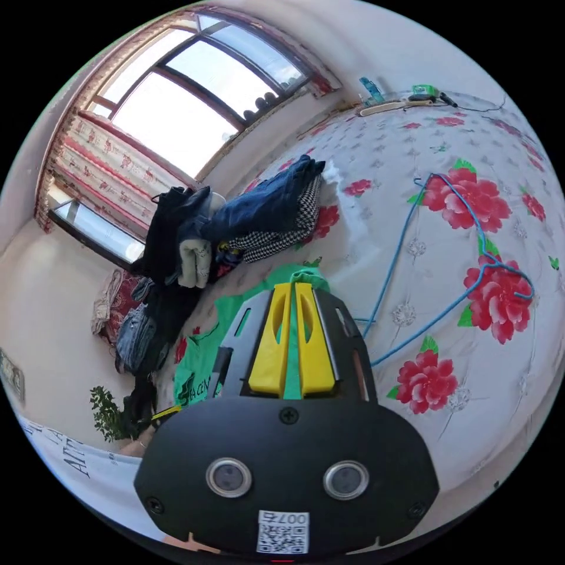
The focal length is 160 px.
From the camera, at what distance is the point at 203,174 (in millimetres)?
1378

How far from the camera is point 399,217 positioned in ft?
0.949

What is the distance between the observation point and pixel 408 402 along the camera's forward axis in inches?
6.09

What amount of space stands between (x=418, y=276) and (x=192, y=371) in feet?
2.386

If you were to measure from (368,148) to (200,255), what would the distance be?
0.806m

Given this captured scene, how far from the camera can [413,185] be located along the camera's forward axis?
28.9 centimetres

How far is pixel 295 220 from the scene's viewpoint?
360 millimetres

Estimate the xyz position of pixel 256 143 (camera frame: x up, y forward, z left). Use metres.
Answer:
(1.493, 1.326, 0.246)

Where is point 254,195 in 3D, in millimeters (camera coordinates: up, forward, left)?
(249, 410, 71)

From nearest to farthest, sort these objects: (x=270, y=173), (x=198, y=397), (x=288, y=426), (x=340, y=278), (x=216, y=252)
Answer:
(x=288, y=426), (x=340, y=278), (x=198, y=397), (x=216, y=252), (x=270, y=173)

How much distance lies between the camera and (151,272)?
0.538m

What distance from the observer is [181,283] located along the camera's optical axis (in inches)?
26.35

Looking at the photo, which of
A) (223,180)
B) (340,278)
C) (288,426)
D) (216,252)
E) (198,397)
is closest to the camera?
(288,426)

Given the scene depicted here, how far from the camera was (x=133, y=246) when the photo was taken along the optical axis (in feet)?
5.032

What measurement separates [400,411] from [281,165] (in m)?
1.447

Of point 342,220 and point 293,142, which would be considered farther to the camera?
point 293,142

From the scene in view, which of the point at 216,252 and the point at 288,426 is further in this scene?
the point at 216,252

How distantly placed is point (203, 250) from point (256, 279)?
0.229 meters

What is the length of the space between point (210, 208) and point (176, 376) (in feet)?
2.381

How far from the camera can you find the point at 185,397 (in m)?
0.479

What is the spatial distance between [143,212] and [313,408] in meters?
2.184

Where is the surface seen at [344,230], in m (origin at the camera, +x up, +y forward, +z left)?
(0.141, 0.382, -0.159)
